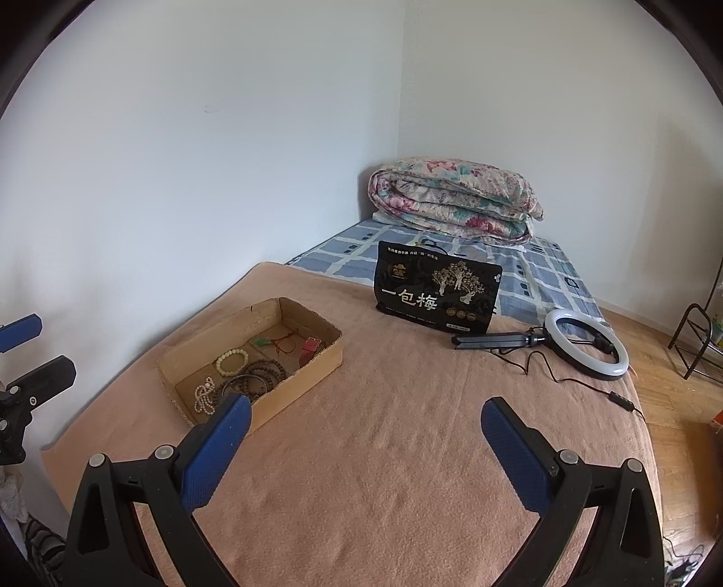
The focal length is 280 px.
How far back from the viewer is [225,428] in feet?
0.284

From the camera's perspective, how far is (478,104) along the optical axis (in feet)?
3.647

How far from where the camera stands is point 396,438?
337 millimetres

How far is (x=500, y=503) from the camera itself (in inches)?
9.65

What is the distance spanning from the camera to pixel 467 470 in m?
0.292

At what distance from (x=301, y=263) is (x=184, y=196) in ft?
1.375

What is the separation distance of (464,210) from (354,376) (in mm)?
927

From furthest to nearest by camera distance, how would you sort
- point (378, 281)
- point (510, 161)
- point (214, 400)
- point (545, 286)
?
point (510, 161)
point (545, 286)
point (378, 281)
point (214, 400)

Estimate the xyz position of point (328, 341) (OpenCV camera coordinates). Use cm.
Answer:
(-5.8, 4.5, 45.2)

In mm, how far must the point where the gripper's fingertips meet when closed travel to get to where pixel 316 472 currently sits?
228

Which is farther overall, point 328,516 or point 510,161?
point 510,161

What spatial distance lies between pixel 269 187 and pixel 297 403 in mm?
567

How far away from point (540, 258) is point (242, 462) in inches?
48.94

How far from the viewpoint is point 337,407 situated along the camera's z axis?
14.83 inches

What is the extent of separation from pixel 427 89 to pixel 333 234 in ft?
3.539

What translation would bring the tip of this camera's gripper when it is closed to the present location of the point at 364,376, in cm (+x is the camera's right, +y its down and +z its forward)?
(0.0, 6.2, 30.2)

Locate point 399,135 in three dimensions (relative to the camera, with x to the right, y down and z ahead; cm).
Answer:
(20.9, -104.9, 138.7)

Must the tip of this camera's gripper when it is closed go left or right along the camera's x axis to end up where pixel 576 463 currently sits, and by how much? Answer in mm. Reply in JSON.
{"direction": "right", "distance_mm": 65}

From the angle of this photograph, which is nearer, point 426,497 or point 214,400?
point 426,497

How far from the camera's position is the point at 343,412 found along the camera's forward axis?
1.212 feet

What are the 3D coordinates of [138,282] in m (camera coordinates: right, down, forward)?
(-0.424, -0.059, 0.394)

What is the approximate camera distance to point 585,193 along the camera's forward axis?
109.0cm

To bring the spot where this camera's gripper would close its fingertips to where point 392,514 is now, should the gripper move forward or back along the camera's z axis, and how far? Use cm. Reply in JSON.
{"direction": "forward", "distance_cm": 11.8}

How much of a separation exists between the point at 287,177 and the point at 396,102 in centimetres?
100.9

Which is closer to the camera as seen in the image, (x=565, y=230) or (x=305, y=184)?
(x=305, y=184)

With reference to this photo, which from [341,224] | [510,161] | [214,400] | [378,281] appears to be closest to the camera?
[214,400]

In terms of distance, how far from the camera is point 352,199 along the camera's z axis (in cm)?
112.3
